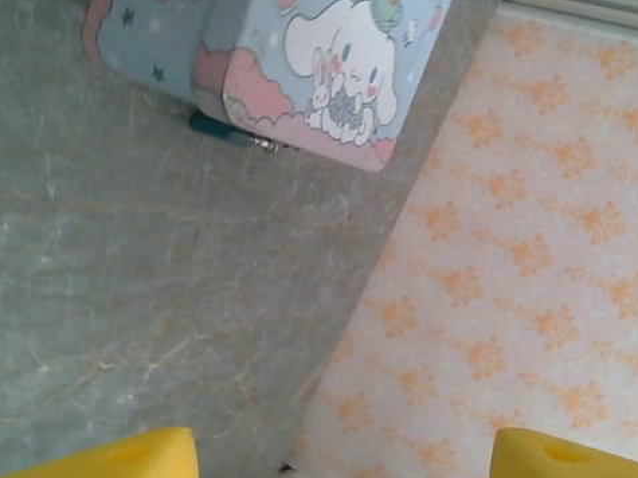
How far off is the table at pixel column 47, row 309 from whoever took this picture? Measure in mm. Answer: Roughly 244 mm.
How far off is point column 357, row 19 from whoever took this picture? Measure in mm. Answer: Roughly 233 mm.
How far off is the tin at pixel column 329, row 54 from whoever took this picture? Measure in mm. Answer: Roughly 225 mm.
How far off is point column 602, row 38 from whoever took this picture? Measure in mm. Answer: Roughly 699 mm.
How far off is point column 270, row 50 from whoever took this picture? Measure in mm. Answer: Roughly 190 mm.
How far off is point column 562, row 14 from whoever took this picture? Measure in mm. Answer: Roughly 715 mm.
